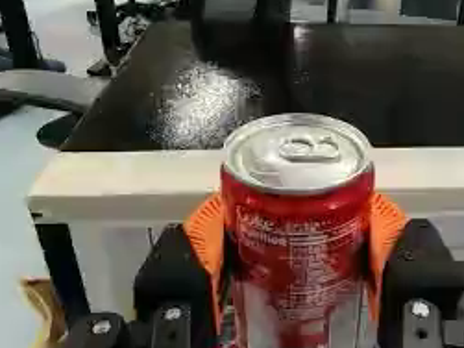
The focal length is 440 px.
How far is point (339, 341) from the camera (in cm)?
17.9
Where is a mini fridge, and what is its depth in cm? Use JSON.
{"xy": [400, 86], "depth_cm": 44.3}
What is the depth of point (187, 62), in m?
0.480
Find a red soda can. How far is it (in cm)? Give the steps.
Location: (302, 265)
Opposite edges: (237, 249), (361, 249)
Span in pixels = 361 - 237 = 124 px
Physical span ≈ 4.4 cm
Distance = focal length × physical span / span in pixels = 440 × 4.4 / 124 = 15.6 cm
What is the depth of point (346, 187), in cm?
14.6
